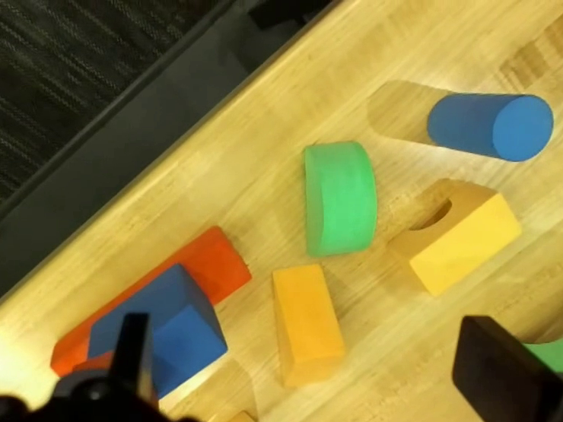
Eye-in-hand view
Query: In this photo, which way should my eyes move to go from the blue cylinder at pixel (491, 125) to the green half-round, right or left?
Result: Left.
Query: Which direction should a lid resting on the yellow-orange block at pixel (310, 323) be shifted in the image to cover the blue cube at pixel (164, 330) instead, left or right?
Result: Left.
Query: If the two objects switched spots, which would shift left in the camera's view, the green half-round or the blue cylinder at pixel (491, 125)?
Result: The blue cylinder.
